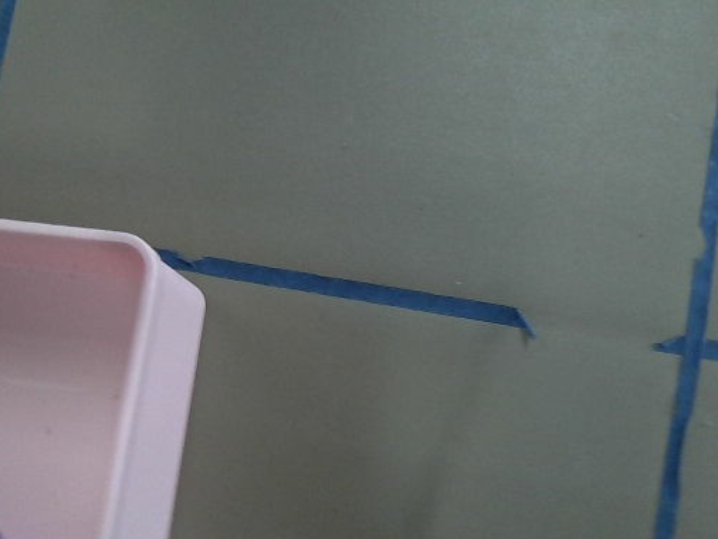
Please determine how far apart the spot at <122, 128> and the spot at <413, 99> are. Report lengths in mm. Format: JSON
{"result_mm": 161}

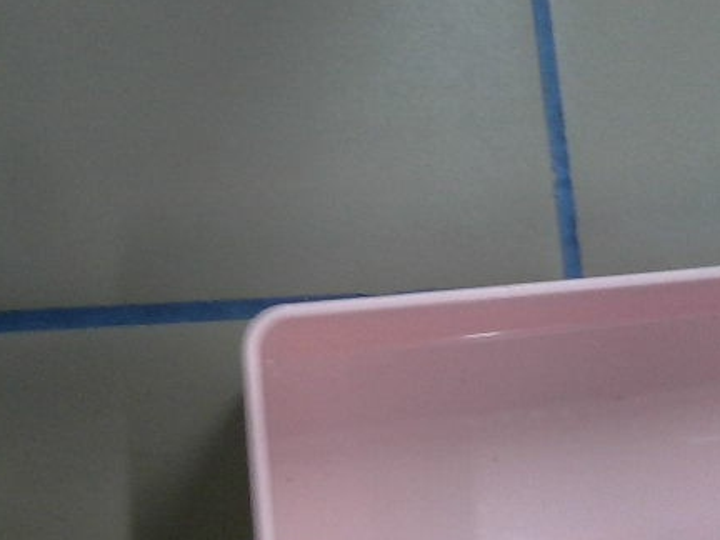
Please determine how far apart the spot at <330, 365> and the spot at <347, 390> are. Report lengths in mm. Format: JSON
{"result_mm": 14}

